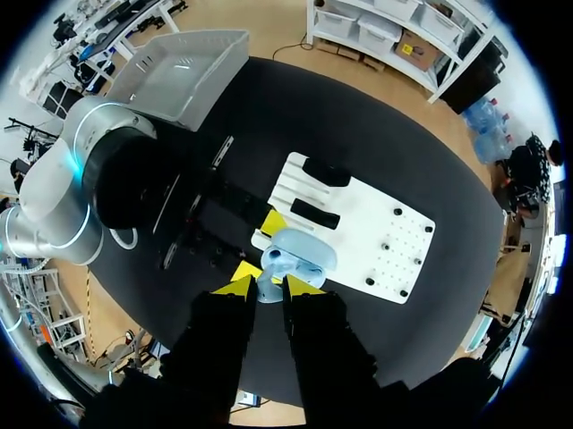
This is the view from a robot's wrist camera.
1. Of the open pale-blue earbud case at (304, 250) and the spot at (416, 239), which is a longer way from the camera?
The spot at (416, 239).
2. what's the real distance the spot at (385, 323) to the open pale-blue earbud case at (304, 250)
11.6in.
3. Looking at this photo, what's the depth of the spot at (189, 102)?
9.4in.
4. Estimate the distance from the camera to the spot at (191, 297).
11.4in.
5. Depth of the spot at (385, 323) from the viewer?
10.1in.
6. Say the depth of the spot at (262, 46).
46.1in.
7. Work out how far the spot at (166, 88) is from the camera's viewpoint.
13.3in.
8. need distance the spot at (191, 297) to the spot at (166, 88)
18.6in.
